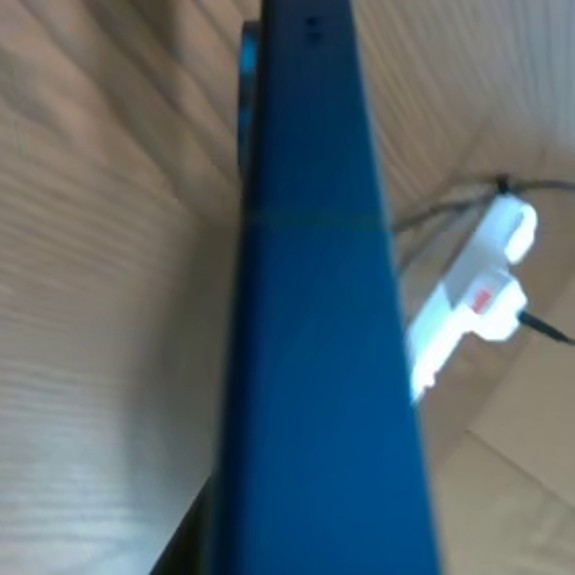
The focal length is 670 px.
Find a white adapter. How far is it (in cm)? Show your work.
Location: (476, 300)
Endpoints: (441, 281), (514, 329)
Size in pixels = √((514 - 441)² + (329 - 281)²) = 87 px
Actual size ≈ 6.6 cm
Distance from the camera = focal length × actual size / size in pixels = 670 × 6.6 / 87 = 50.8 cm
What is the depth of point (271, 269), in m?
0.068
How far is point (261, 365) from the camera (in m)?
0.060
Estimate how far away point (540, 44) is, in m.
0.455
